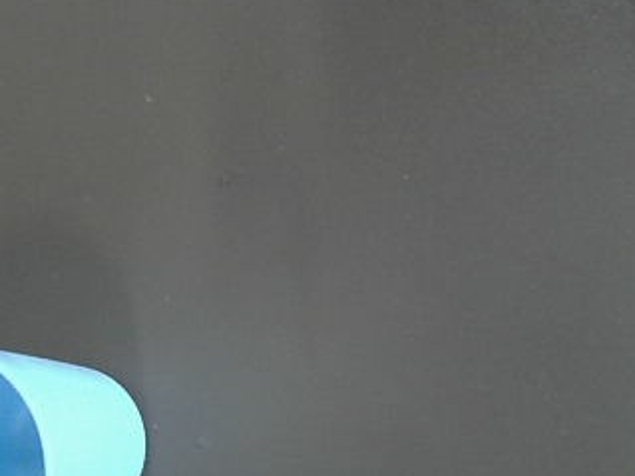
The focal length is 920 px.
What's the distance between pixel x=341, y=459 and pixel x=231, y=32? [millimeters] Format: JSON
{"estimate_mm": 159}

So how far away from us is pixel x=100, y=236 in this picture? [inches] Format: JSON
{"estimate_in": 13.8}

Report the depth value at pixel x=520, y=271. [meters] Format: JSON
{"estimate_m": 0.309}

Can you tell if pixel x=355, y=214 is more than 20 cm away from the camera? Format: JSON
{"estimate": true}

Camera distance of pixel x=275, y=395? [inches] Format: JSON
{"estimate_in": 12.8}

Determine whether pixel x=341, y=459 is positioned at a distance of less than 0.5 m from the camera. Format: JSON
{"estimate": true}

